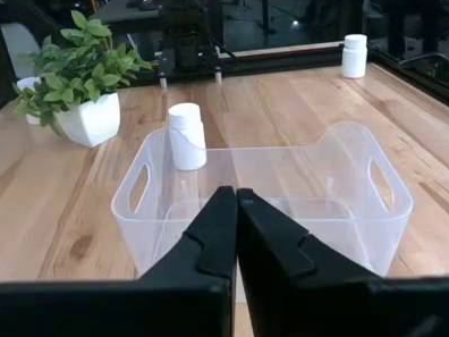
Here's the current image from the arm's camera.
[INFO] the plant side relative to gripper (left/right): left
[INFO] remaining gripper advance to the plant (centimetres): 35.7
